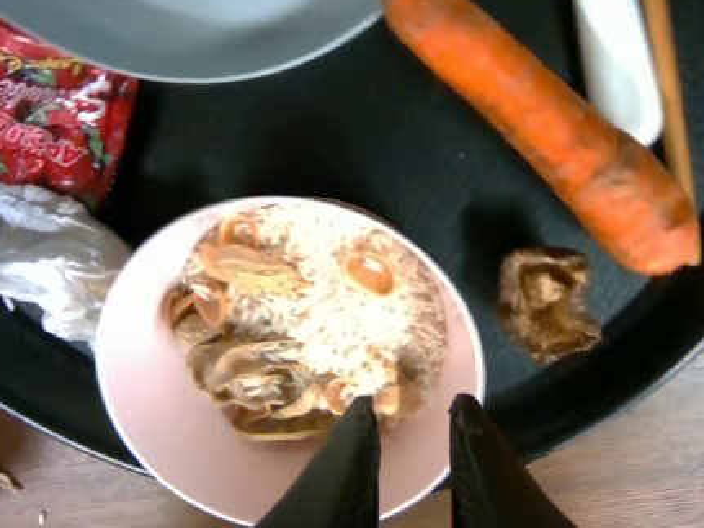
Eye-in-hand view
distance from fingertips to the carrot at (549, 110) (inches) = 3.9
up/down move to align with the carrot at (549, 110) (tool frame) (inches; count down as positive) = -1.4
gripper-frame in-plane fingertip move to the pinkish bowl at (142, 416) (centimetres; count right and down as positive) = (-9.2, 6.0)
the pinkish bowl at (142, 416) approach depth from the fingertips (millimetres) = 61
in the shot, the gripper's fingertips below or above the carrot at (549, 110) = below
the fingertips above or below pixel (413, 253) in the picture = below
